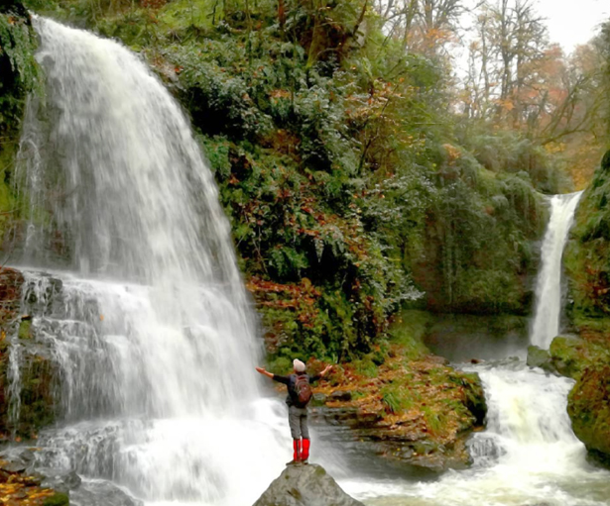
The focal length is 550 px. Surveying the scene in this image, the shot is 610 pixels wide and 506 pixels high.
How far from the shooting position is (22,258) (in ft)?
30.3

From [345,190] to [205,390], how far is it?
6.58 m

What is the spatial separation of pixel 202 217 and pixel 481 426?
23.5 ft

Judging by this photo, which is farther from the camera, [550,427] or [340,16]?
[340,16]

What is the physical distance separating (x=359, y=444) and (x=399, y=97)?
955 cm

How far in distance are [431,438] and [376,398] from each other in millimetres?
1338

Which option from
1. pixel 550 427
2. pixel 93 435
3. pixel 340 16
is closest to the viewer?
pixel 93 435

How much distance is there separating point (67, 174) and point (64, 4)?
32.3 feet

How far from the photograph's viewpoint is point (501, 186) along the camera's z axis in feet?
65.5

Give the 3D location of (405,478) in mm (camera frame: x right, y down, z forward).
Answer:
(1501, 3394, 8294)

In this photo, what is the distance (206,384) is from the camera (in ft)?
30.3

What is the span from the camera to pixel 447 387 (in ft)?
37.4

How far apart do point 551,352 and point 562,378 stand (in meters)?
1.31

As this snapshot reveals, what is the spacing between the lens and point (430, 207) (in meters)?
19.2

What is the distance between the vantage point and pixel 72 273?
382 inches

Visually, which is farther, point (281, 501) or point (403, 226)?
point (403, 226)

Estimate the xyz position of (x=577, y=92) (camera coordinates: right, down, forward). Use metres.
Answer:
(11.32, -6.67, 23.42)

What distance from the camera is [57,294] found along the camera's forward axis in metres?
8.06

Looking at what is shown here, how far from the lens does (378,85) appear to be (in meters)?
14.8

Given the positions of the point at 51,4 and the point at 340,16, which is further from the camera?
the point at 340,16

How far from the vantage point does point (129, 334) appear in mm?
8591

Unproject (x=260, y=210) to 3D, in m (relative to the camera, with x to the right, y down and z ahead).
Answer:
(-1.00, -0.95, 12.38)

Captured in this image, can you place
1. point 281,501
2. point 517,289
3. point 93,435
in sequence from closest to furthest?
1. point 281,501
2. point 93,435
3. point 517,289
